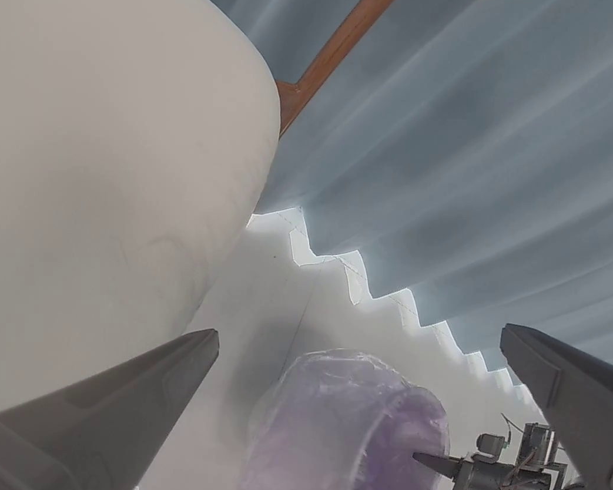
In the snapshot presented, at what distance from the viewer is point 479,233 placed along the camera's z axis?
62.0 centimetres

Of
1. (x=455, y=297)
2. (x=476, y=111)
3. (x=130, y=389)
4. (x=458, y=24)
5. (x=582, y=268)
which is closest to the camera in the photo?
(x=130, y=389)

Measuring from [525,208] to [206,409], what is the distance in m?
0.74

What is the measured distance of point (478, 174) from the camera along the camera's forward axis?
1.598 ft

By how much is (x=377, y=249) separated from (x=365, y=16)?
63.1 cm

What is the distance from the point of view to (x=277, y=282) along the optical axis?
2.459 ft

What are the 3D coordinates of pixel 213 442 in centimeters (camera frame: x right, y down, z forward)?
(-17.9, 36.9, 52.4)

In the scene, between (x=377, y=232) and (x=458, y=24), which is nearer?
(x=458, y=24)

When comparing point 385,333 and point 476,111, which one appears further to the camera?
point 385,333

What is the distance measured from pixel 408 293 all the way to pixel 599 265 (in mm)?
565

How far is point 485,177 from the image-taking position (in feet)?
1.63

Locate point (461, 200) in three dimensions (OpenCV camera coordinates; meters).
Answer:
(0.325, -0.086, 0.582)

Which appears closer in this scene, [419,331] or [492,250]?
[492,250]

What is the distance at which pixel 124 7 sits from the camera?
19.5 centimetres

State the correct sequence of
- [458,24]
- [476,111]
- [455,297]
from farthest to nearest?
[455,297] > [476,111] > [458,24]

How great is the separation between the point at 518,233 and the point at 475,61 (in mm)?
365

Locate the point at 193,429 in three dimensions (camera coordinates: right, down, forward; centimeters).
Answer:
(-21.0, 34.0, 51.9)

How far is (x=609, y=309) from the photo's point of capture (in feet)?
1.88

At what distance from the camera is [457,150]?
45.9 cm

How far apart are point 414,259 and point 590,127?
0.52 m

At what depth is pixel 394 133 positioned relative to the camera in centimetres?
50.8

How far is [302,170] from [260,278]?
0.27 meters

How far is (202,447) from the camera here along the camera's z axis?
0.51 metres
